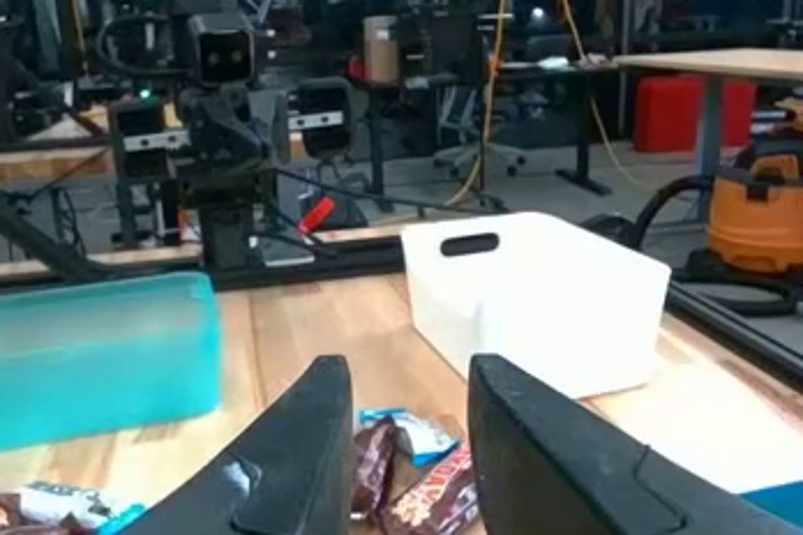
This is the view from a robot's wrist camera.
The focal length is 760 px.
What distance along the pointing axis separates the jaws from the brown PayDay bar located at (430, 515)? ~0.205 m
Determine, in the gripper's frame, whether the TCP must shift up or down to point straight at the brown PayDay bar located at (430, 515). down
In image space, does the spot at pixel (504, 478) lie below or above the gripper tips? below
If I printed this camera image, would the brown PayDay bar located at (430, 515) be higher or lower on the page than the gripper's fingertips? lower
